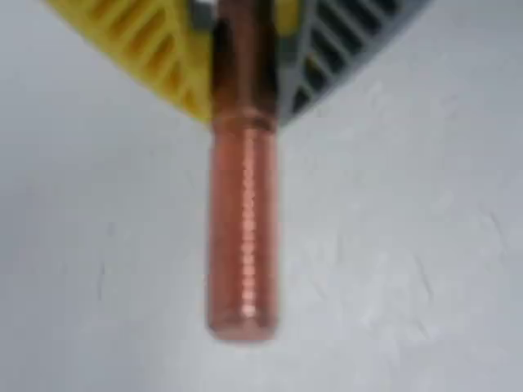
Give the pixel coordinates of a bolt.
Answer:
(243, 246)

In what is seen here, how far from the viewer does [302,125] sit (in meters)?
0.21

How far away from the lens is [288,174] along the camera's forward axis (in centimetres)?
21.3
